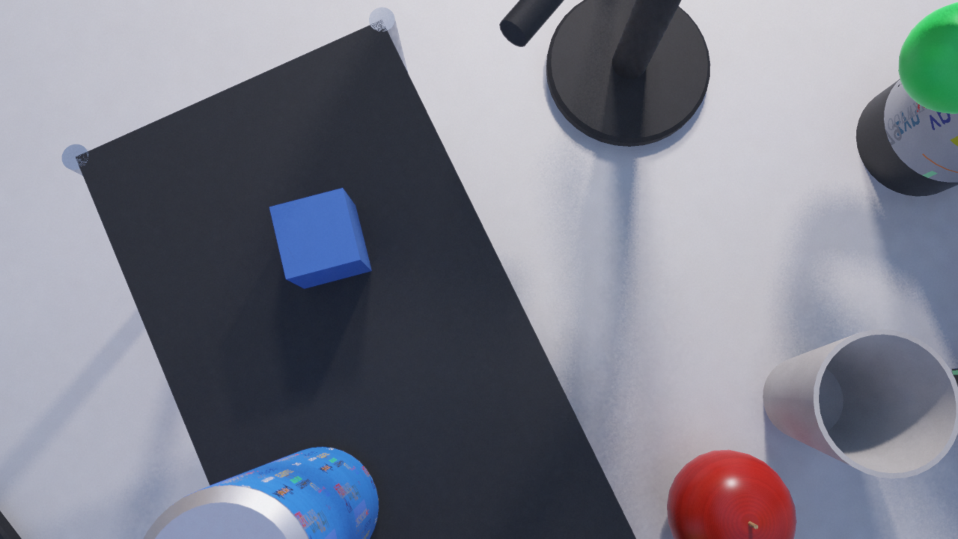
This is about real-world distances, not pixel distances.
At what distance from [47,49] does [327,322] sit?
401mm

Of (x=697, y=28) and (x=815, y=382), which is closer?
(x=815, y=382)

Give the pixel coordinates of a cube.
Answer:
(319, 239)

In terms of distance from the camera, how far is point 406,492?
1.111 feet

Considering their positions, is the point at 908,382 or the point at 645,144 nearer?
the point at 908,382

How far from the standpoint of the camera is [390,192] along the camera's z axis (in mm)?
360

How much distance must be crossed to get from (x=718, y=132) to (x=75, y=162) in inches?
17.11

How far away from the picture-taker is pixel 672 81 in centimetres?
55.5

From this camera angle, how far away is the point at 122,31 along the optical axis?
1.897 feet

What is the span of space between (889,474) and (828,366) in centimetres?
12.0

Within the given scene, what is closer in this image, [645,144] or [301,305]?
[301,305]

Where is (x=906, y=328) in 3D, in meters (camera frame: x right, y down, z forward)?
(0.314, 0.043, 0.540)

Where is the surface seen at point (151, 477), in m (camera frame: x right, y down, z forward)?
(-0.234, 0.149, 0.527)

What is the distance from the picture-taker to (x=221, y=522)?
8.19 inches

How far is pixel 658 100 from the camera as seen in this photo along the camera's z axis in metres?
0.553

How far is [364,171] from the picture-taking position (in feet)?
1.186

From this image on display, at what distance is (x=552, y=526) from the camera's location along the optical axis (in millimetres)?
336

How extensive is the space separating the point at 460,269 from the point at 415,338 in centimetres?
4.0
